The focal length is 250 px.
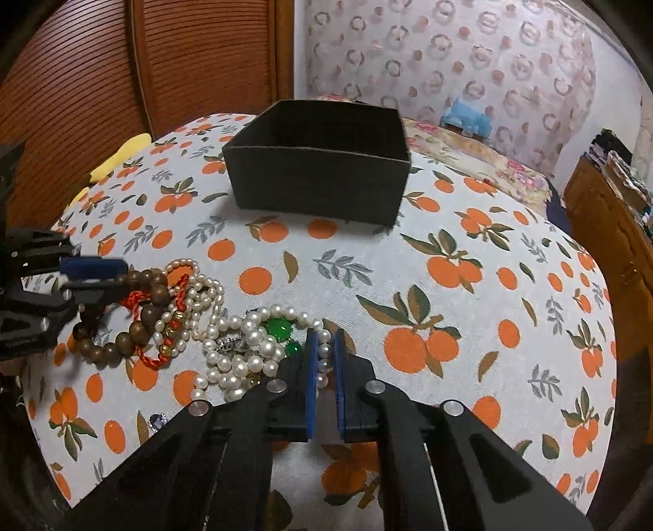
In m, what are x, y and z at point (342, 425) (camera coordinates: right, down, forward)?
(0.005, 0.046, 0.068)

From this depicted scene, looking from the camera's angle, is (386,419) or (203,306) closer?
(386,419)

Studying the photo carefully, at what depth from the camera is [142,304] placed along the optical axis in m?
0.136

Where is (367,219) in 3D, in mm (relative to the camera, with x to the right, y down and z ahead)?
(32, -41, 181)

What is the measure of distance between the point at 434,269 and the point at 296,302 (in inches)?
3.70

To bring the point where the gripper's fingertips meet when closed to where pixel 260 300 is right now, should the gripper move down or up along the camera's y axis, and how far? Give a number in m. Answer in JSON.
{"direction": "up", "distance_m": 0.022}

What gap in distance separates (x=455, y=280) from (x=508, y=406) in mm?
92

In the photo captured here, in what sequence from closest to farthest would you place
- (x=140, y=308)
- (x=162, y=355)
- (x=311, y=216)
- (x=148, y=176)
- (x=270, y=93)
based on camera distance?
(x=162, y=355) → (x=140, y=308) → (x=311, y=216) → (x=148, y=176) → (x=270, y=93)

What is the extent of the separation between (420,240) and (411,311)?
0.061 metres

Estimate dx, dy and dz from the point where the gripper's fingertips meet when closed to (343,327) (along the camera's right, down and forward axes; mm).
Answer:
(9, -8, 6)

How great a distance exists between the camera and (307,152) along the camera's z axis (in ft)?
0.471

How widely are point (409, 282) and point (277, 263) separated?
0.085 metres

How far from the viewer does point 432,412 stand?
0.068 metres

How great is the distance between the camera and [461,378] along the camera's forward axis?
0.116m

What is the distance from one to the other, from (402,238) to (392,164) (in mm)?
57

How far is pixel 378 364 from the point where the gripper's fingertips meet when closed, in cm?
2.9

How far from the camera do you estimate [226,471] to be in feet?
0.142

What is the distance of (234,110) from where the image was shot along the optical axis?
916 mm

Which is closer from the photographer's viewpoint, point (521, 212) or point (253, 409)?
point (253, 409)

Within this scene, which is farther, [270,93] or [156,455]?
[270,93]

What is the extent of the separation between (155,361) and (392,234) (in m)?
0.179

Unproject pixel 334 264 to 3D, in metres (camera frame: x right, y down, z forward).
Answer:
(0.006, -0.007, 0.161)

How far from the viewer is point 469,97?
1.265m

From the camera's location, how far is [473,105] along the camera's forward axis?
1.299m

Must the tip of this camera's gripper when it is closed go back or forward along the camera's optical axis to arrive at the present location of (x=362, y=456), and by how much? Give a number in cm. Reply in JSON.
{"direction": "back", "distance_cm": 3.4}

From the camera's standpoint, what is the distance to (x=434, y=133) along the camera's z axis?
3.351 feet

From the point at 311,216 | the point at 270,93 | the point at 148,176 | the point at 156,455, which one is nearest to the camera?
the point at 156,455
